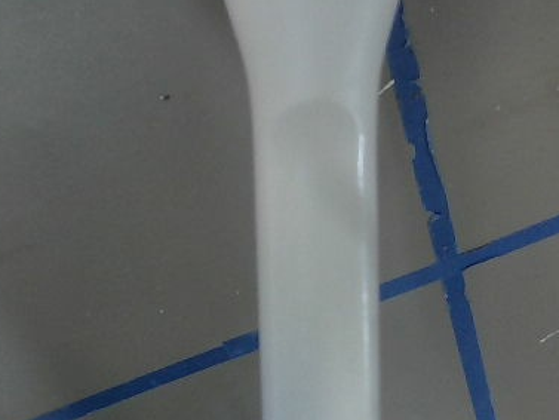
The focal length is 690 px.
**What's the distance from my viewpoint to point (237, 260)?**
Maybe 10.6 in.

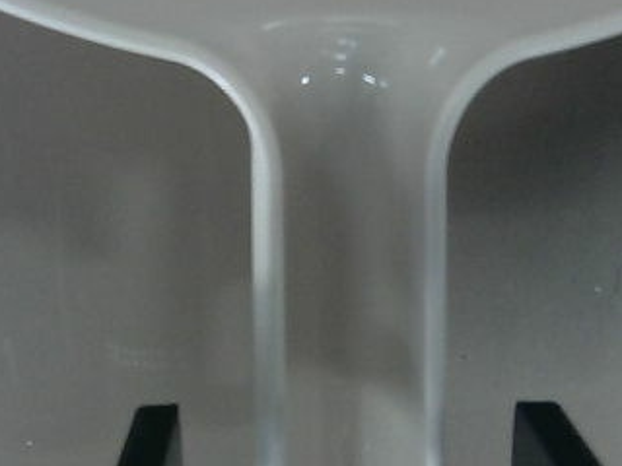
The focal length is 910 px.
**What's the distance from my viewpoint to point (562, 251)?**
Maybe 9.0 in.

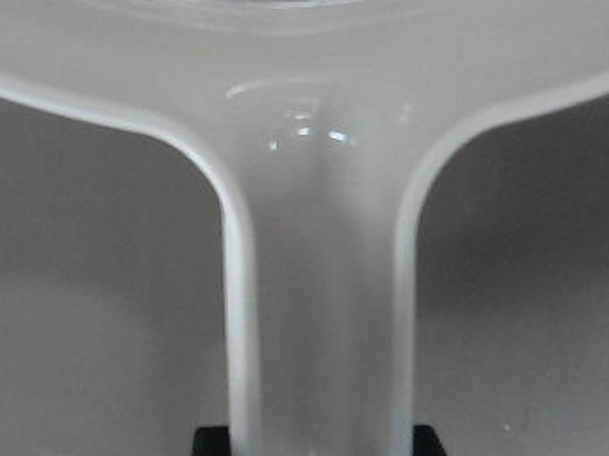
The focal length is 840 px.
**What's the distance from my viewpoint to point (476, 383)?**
Maybe 8.6 in.

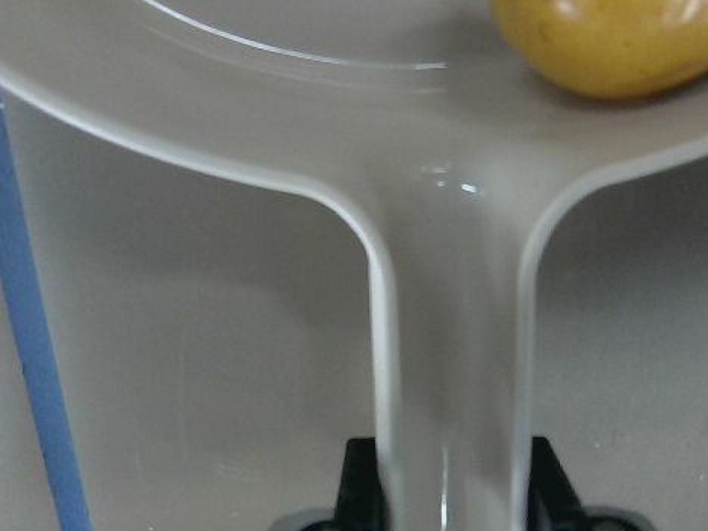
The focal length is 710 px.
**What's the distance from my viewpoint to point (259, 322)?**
Maybe 8.1 in.

